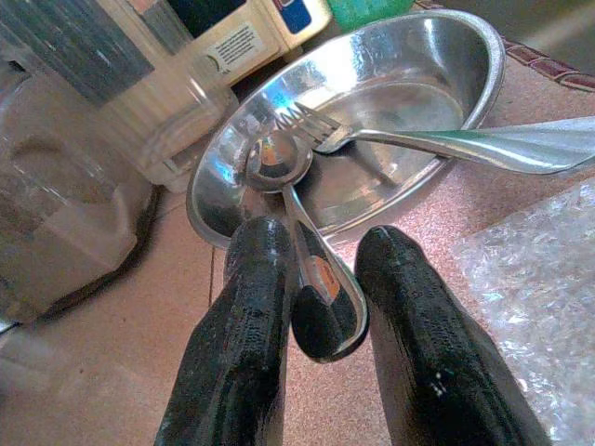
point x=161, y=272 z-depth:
23.0 cm
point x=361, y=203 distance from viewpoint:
17.9 cm
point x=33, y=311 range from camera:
24.8 cm
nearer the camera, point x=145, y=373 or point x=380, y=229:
point x=380, y=229
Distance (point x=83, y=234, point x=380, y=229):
19.3 cm
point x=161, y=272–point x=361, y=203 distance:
13.2 cm
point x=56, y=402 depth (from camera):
20.4 cm
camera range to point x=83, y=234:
21.8 cm
